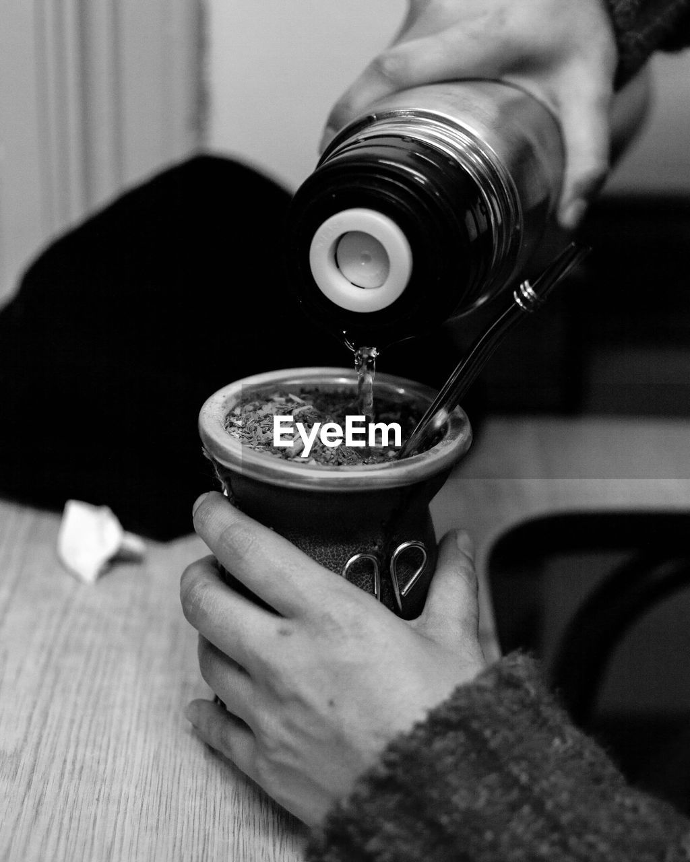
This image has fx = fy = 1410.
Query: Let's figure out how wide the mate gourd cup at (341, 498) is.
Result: about 3.4 inches
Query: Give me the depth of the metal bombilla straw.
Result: about 18.7 inches
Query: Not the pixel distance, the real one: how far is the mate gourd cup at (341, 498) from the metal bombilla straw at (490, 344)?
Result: about 3.2 inches
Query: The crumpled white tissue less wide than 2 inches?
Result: yes
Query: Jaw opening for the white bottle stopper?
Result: about 1.3 inches
